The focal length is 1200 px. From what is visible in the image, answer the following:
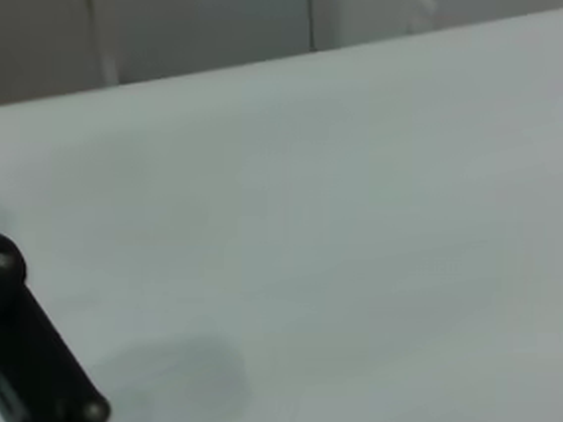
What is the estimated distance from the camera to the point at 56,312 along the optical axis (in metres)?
0.47

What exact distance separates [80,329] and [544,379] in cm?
17.5

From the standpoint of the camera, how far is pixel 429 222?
51.8 cm

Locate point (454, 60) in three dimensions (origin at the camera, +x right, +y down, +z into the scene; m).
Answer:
(0.094, -0.081, 0.660)

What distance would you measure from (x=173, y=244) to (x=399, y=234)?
0.10m

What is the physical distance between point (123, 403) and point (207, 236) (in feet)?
0.37

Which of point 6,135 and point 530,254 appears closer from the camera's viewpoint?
point 530,254

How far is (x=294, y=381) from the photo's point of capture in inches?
16.91

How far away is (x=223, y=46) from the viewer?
1.98 meters

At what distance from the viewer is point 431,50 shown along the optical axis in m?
0.67

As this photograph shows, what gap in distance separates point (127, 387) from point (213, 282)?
0.07m

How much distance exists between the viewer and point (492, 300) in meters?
0.47

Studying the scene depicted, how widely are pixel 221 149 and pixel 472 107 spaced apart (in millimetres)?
129

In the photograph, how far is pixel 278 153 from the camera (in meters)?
0.58

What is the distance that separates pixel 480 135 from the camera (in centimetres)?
58.4

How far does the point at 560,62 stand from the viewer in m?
0.65

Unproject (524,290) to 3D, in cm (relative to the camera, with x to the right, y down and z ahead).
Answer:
(9.5, 3.1, 47.3)

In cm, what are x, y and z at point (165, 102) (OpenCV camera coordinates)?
(-6.0, -5.7, 63.1)

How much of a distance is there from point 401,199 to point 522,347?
0.12 m
